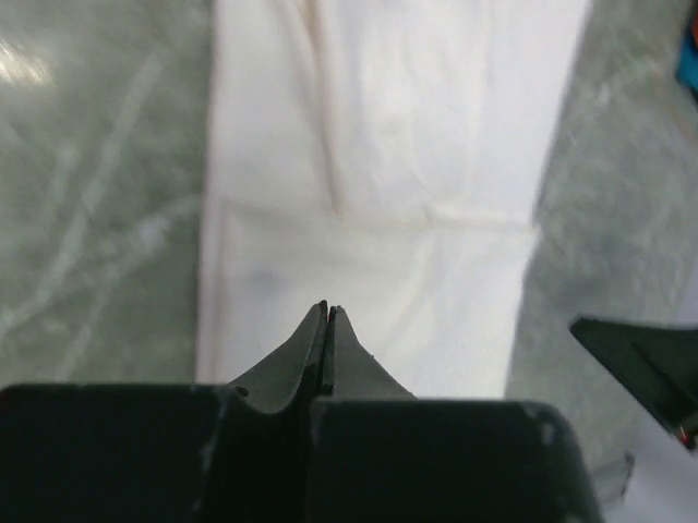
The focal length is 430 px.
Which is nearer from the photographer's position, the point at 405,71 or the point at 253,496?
the point at 253,496

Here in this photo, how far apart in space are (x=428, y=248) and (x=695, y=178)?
454 mm

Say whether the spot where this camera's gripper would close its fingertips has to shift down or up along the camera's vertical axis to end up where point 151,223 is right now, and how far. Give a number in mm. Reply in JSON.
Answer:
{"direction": "up", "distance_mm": 36}

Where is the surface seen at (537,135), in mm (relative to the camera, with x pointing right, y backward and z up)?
(146, -326, 99)

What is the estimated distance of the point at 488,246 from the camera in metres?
0.328

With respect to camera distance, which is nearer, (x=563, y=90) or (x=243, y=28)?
(x=243, y=28)

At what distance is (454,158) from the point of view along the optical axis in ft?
0.931

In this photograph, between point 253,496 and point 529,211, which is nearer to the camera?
point 253,496

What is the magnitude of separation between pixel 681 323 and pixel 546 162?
0.469 meters

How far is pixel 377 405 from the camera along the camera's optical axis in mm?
33

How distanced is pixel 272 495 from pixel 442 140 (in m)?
0.254

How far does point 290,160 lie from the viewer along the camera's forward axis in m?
0.220

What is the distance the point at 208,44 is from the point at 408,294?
0.622 ft

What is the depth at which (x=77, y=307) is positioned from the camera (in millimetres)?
183

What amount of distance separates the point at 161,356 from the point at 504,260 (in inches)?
10.28

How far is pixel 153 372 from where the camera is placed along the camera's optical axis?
0.209m

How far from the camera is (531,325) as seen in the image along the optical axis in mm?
394

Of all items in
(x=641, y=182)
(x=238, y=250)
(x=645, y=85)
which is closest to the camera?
(x=238, y=250)

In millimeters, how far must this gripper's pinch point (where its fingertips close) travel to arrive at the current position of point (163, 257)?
95

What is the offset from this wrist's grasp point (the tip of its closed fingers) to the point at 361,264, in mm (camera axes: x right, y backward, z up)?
(15, -114, 18)

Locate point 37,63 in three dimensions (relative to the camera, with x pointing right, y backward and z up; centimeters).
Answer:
(-11.4, -15.5, 7.4)

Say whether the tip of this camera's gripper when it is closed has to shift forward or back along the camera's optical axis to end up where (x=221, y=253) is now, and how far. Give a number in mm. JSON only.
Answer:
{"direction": "forward", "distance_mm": 63}

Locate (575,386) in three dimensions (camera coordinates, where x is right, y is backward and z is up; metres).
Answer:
(0.259, -0.482, -0.139)

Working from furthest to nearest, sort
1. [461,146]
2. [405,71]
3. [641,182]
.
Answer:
[641,182], [461,146], [405,71]

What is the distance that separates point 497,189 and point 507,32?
0.344 ft

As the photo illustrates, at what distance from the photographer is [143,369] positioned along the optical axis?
0.206 meters

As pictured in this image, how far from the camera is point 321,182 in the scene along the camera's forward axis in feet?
0.765
